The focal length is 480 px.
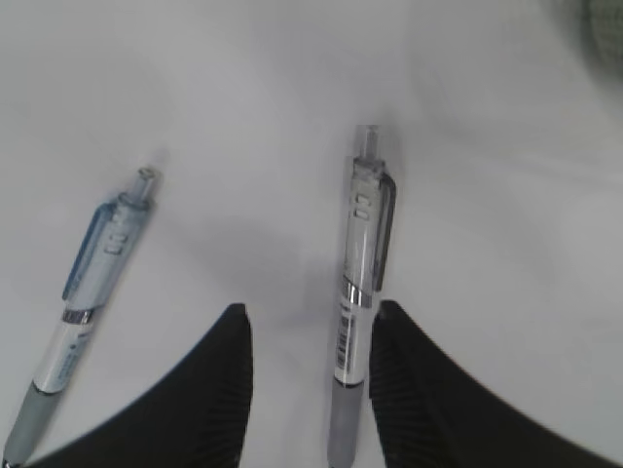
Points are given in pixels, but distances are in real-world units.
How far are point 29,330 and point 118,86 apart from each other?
10.1cm

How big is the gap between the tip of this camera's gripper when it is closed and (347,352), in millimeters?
62

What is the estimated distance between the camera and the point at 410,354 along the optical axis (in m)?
0.090

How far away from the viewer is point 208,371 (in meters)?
0.085

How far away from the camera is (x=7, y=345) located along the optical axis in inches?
7.38

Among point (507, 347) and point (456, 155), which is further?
point (507, 347)

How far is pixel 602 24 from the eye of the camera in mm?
146

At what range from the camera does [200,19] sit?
15.2 cm

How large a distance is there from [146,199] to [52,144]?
36mm

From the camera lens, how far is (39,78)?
158mm

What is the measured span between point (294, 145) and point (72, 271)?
3.61 inches

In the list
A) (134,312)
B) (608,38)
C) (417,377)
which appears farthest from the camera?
(134,312)

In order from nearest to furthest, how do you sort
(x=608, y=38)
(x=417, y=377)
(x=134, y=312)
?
(x=417, y=377) < (x=608, y=38) < (x=134, y=312)

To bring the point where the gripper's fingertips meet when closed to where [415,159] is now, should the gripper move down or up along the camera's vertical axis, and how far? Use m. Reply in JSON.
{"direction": "up", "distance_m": 0.045}

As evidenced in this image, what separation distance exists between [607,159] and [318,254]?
104 mm

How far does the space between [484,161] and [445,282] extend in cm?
4.6

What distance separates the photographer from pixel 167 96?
15.9 cm

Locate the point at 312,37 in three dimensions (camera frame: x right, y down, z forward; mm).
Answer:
(0, -57, 153)

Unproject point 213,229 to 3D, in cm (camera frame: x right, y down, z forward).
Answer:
(-3.6, 0.5, 17.3)

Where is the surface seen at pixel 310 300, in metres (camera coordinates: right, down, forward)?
(-0.001, 0.032, 0.181)

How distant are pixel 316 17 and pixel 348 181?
54 mm

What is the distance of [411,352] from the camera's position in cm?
9.1

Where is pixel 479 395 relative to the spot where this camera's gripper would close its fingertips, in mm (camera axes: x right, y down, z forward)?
(28, 3, -44)

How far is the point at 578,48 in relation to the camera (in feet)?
0.503

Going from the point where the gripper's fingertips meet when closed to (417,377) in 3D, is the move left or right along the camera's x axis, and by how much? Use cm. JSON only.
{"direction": "right", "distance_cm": 1.9}

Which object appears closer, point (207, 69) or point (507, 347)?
point (207, 69)
